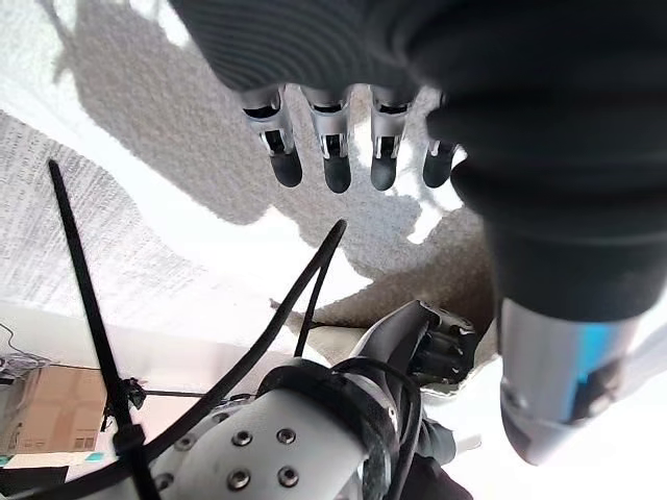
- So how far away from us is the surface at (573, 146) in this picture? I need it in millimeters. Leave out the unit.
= 48
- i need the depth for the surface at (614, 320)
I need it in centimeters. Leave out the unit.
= 6.7
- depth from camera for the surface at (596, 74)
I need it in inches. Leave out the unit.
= 1.7
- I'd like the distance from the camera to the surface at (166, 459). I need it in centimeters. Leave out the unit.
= 11.2
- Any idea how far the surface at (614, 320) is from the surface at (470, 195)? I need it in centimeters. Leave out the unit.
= 3.9
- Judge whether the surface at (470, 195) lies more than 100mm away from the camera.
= no
